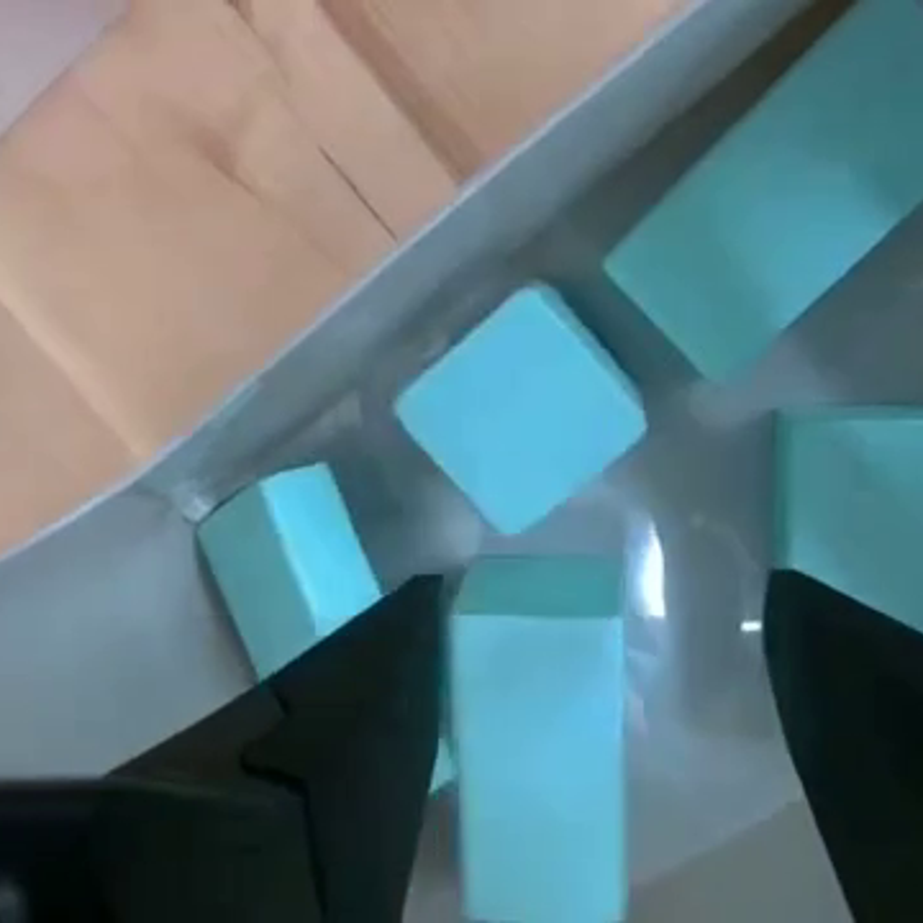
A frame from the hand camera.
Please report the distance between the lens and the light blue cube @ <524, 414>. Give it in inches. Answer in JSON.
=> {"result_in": 5.2}
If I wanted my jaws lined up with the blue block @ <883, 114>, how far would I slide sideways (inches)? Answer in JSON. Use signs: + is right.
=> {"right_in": 1.7}
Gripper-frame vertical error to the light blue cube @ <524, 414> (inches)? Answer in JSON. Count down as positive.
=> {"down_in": -0.7}
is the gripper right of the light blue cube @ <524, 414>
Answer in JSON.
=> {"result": true}
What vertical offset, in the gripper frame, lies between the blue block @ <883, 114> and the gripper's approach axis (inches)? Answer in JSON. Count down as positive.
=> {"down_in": -2.4}
